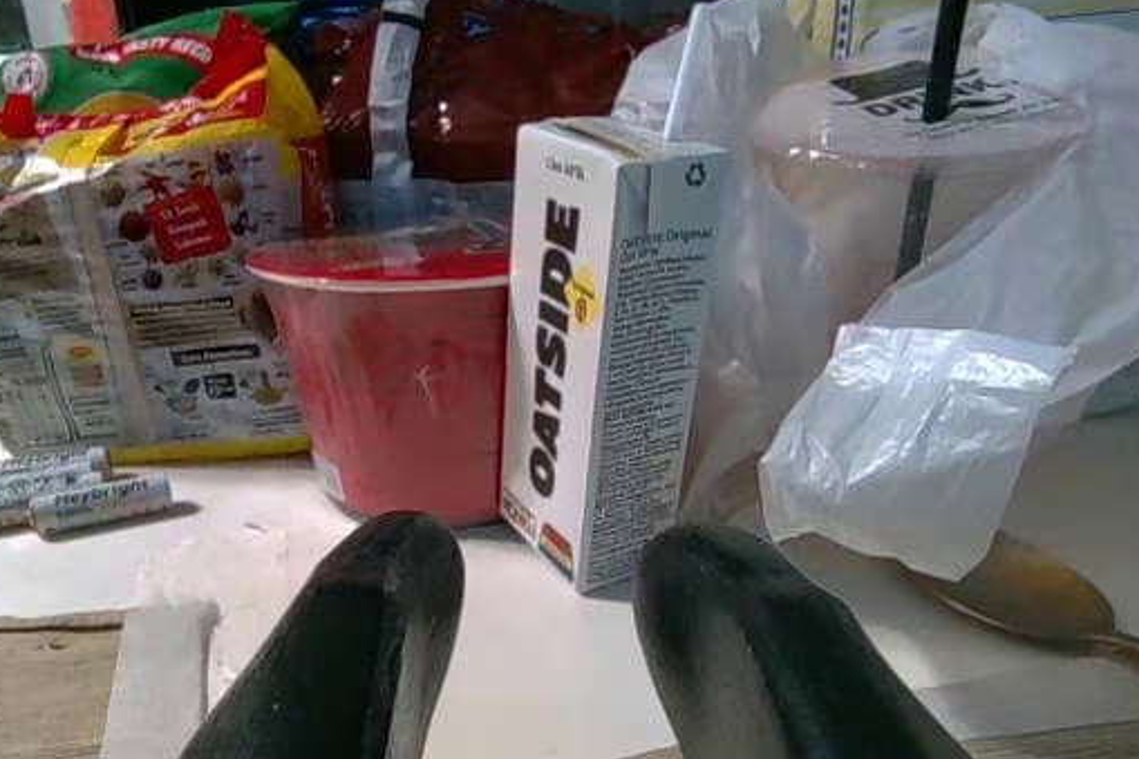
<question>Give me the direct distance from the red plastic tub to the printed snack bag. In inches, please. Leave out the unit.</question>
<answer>5.3</answer>
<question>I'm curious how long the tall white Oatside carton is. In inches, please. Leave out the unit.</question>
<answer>4.9</answer>
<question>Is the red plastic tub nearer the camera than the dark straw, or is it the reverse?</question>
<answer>dark straw</answer>
